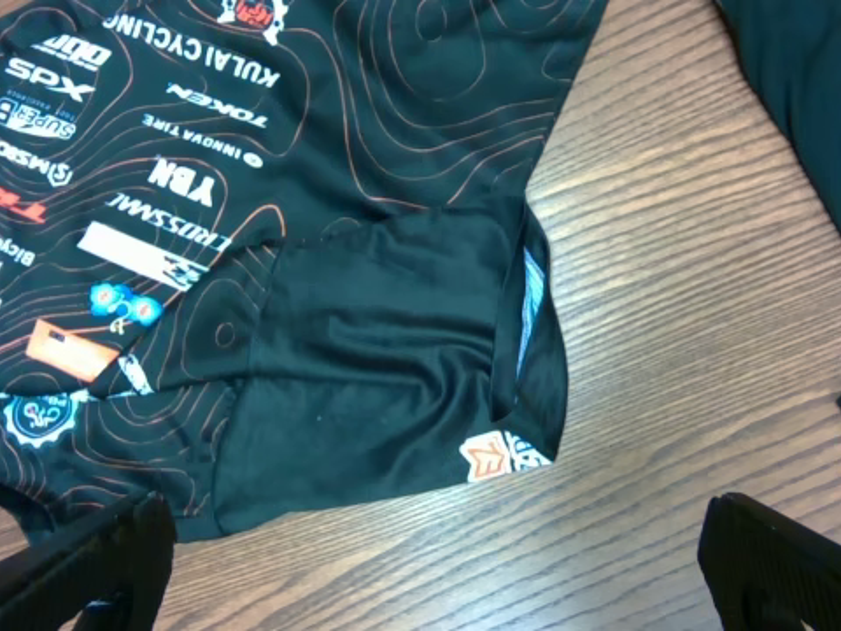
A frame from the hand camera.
the small white label located at (135,255) horizontal side vs hand:
left
the small white label located at (135,255) distance from viewpoint:
38.8 centimetres
